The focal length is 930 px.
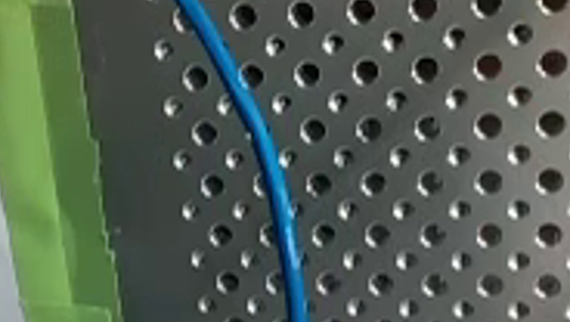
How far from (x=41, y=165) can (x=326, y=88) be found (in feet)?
0.377

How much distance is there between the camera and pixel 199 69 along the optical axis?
332mm

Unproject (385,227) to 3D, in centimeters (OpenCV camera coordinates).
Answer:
(3.6, 2.4, 33.4)

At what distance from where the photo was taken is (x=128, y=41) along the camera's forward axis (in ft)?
1.088

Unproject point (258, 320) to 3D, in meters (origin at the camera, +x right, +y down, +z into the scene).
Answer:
(-0.010, 0.062, 0.360)

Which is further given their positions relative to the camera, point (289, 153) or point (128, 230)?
point (128, 230)

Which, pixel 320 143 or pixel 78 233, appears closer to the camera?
pixel 320 143

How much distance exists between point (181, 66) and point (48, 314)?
4.90 inches

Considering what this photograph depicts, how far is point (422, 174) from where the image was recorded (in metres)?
0.324

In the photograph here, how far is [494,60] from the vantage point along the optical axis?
30.6 centimetres

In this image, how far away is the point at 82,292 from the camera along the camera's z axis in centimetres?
37.4

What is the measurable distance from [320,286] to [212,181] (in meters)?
0.057

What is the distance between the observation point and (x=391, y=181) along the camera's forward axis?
1.072ft

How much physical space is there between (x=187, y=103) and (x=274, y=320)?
0.296ft

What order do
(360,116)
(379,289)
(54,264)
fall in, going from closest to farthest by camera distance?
(360,116)
(379,289)
(54,264)

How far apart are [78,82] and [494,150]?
148 millimetres

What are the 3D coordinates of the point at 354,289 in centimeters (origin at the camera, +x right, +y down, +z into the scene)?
(2.6, 4.8, 34.6)

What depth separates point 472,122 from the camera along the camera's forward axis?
1.026 ft

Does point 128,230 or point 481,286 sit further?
point 128,230

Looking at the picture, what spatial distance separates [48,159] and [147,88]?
5.1 centimetres

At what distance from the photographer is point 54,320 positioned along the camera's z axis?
38.3cm

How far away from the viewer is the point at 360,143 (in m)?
0.325

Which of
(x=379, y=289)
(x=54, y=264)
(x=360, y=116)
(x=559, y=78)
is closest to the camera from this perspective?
(x=559, y=78)
